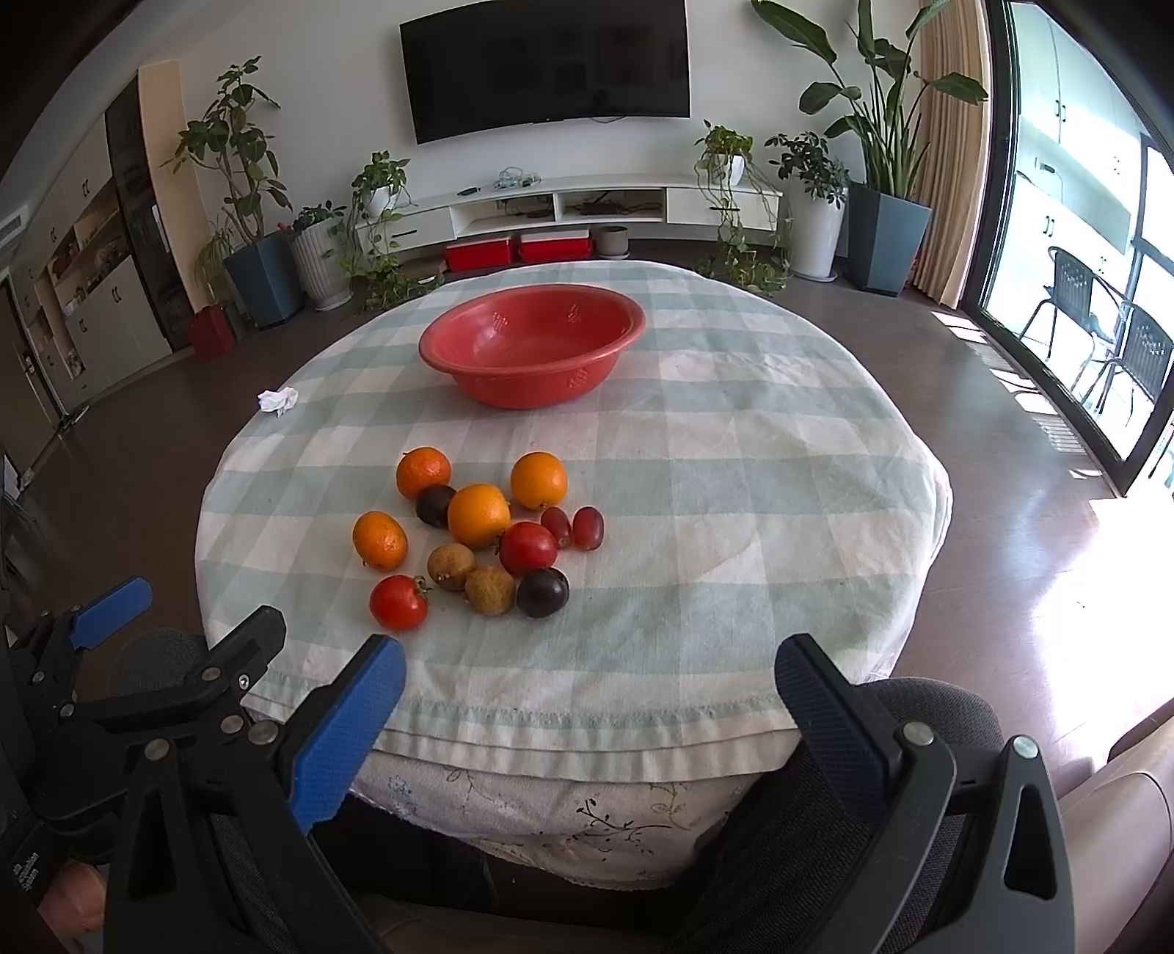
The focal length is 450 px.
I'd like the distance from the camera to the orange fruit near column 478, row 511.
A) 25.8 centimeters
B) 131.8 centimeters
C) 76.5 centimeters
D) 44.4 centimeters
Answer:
A
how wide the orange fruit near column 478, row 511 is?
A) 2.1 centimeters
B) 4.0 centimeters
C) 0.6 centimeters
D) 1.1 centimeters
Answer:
B
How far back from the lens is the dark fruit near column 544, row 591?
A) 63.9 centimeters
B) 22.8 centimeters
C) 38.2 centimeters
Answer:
B
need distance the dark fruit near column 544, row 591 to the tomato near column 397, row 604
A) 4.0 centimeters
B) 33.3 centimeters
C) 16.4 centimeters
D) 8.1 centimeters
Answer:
D
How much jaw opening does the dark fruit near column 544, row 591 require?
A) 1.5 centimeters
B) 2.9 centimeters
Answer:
B
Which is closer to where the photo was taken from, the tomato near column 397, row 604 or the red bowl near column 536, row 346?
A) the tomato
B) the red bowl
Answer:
A
